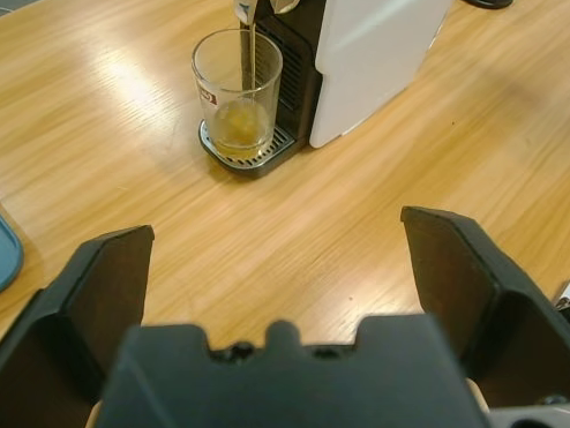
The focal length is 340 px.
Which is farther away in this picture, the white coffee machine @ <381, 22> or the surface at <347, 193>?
the surface at <347, 193>

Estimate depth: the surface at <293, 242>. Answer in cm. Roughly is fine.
33 centimetres

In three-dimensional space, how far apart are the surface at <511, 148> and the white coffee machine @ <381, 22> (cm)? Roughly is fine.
24 centimetres

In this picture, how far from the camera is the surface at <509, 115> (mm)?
449 millimetres

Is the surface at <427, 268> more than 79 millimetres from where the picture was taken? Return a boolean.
true

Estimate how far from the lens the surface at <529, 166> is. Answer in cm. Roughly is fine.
41 centimetres

